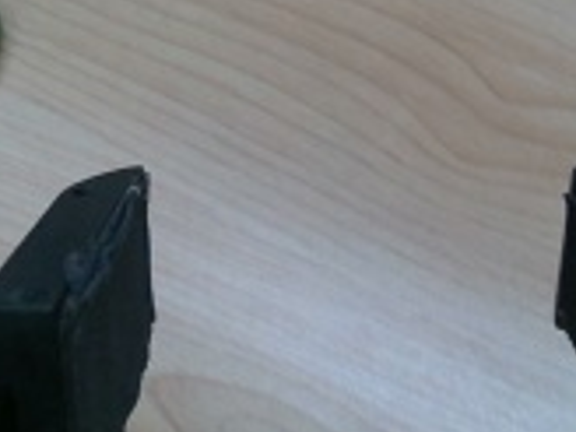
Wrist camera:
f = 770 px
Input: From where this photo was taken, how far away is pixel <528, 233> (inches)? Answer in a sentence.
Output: The distance between the lens and pixel <528, 233> is 8.1 inches.
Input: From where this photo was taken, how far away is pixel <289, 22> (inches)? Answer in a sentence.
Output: The distance between the lens and pixel <289, 22> is 9.3 inches.
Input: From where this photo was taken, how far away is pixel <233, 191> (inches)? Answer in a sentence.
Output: The distance between the lens and pixel <233, 191> is 8.3 inches.
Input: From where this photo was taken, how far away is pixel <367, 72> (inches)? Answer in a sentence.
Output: The distance between the lens and pixel <367, 72> is 9.0 inches.
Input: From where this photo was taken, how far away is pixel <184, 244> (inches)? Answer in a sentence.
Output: The distance between the lens and pixel <184, 244> is 8.0 inches.
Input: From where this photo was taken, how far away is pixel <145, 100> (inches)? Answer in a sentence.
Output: The distance between the lens and pixel <145, 100> is 8.8 inches.
